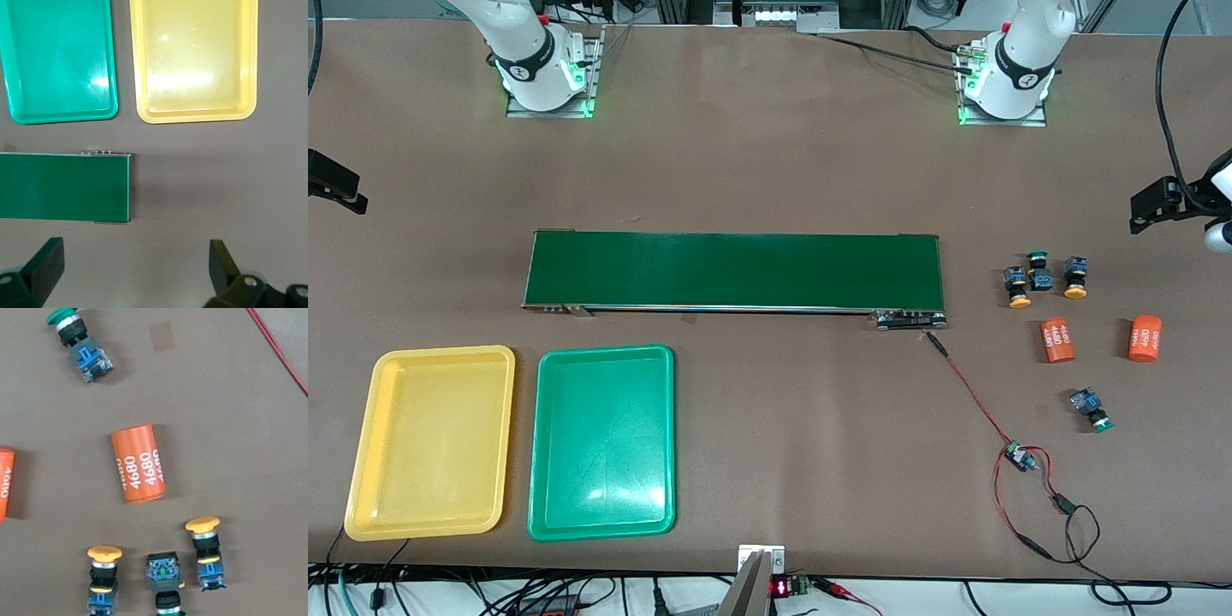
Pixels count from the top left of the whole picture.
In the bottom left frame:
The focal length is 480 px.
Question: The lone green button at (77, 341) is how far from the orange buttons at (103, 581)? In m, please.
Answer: 0.261 m.

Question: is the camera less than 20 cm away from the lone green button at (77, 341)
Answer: No.

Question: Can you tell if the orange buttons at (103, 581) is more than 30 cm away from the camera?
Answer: Yes.

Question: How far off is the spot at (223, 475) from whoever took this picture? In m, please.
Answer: 0.548 m.

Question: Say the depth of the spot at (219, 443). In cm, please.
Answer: 54.5 cm.

